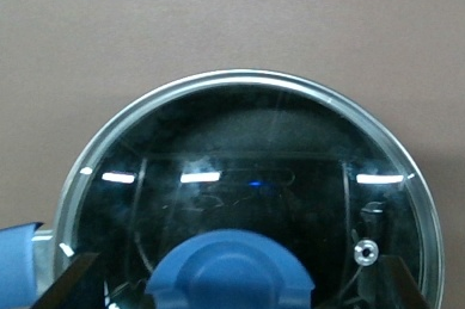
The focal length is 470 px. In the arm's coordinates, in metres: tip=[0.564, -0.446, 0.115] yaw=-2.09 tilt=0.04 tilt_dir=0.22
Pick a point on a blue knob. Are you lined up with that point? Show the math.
Blue knob: at (228, 300)
Where the gripper would land: (242, 264)
Offset right in the image ~ -0.004 m
Offset up in the image ~ -0.011 m
Image right, in the arm's axes = (cos(yaw), sin(yaw)) = (cos(-2.09), sin(-2.09)) = (-0.496, -0.868)
Image up, in the arm's axes = (-sin(yaw), cos(yaw)) = (0.868, -0.496)
Move = offset right * image right + offset up * image up = -0.004 * (-0.496, -0.868) + (-0.011) * (0.868, -0.496) = (-0.008, 0.009) m
Goal = tip + move = (0.564, -0.446) + (-0.008, 0.009) = (0.556, -0.437) m
Distance to move = sqrt((-0.008)**2 + 0.009**2) = 0.012 m
Lined up (within 0.02 m)? 0.012 < 0.02, so yes
